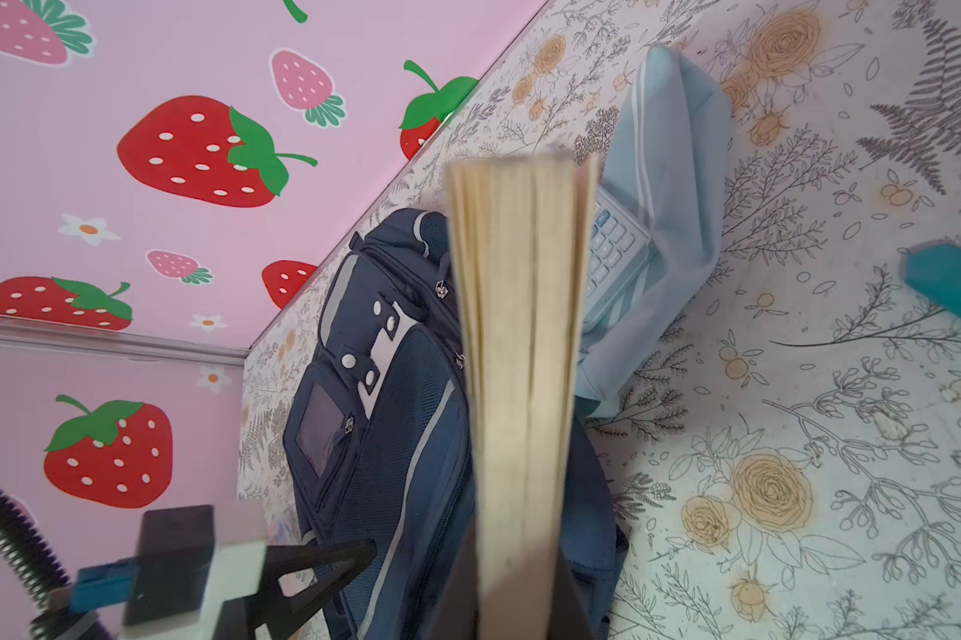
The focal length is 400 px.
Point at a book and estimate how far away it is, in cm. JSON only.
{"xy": [524, 199], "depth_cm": 4.9}
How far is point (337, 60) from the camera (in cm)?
46.9
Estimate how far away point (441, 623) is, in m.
0.06
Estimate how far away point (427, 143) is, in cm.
56.9
